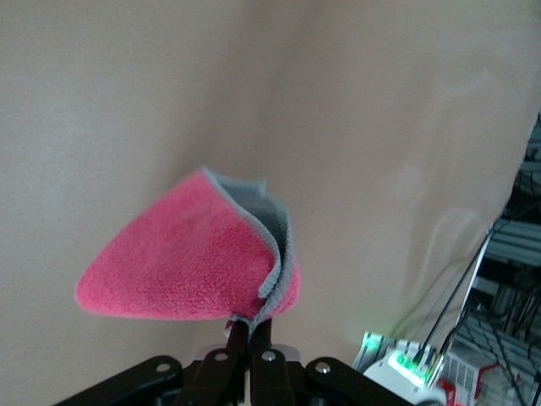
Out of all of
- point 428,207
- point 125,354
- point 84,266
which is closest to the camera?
point 84,266

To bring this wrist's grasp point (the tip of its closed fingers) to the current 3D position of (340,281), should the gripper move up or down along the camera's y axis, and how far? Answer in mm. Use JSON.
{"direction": "down", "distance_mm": 74}

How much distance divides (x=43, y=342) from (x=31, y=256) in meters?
0.115

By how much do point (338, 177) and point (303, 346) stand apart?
307mm

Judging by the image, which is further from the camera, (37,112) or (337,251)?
(337,251)

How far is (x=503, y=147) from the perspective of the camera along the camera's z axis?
73.8 cm

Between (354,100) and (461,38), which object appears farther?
(461,38)

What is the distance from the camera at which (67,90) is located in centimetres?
39.3

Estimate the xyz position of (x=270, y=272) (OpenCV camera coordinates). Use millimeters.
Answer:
(-2, 39, 195)

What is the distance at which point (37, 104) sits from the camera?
38.3cm

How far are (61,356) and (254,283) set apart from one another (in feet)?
1.265

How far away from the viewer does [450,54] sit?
0.636 metres

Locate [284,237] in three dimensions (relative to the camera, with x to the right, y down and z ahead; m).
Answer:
(0.006, 0.015, 0.160)

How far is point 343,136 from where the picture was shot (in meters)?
0.560

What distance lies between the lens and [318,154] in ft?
1.786

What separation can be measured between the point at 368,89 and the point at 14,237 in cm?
56.5

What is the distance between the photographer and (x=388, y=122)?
0.595 m

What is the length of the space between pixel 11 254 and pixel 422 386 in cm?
68.1

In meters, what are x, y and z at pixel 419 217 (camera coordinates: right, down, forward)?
(0.296, 0.022, 0.658)

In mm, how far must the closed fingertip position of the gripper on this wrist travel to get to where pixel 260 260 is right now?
47

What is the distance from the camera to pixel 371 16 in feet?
1.814

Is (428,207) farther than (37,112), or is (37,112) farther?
(428,207)

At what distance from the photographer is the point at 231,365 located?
4.46 inches

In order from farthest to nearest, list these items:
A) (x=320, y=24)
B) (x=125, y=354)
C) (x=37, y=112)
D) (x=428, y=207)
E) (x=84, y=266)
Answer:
(x=428, y=207) > (x=320, y=24) > (x=125, y=354) > (x=84, y=266) > (x=37, y=112)

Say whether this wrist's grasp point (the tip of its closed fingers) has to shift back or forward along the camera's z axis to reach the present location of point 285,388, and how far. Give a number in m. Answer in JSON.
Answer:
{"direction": "back", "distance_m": 0.071}

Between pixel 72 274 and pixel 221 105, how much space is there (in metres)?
0.303

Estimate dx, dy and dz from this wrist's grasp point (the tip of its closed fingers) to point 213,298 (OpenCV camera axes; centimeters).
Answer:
(-2.5, -0.8, 3.0)
